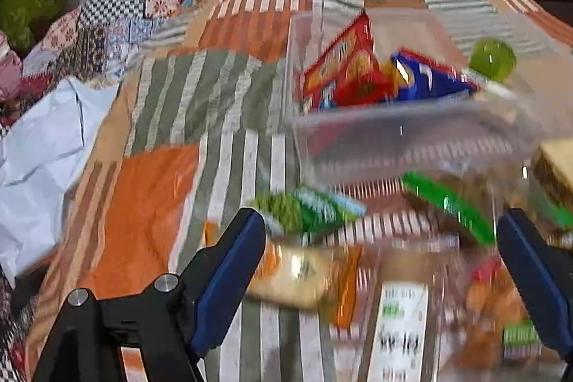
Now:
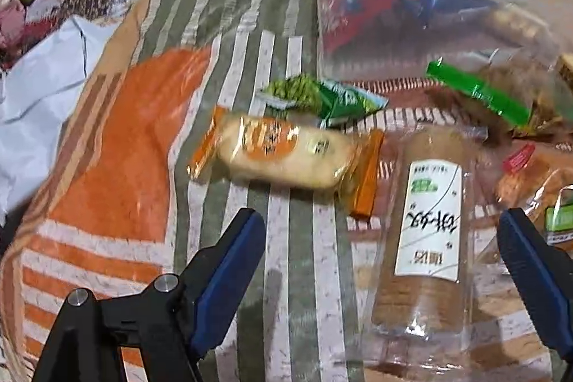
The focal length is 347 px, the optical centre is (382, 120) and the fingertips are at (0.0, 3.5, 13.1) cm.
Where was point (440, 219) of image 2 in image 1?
[405, 341]
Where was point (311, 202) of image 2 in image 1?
[297, 313]
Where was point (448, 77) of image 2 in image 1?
[422, 187]
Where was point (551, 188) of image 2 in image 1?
[511, 304]
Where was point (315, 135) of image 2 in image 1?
[297, 256]
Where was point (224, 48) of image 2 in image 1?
[211, 149]
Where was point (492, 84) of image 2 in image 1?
[464, 195]
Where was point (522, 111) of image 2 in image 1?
[489, 228]
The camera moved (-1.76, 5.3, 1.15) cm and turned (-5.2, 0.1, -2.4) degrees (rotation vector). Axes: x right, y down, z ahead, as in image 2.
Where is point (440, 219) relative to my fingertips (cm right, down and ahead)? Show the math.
Match in image 1: (405, 341)
Lens distortion: too large to triangulate
Depth ≈ 14.1 cm
Right of the camera ≈ 2.5 cm
Down from the camera ≈ 4.2 cm
From the fingertips = (right, down, depth) - fingertips = (2.5, 4.2, 14.1) - (0.0, 3.5, 13.1) = (2.5, 0.7, 1.0) cm
Is that point where the fingertips would close? maybe
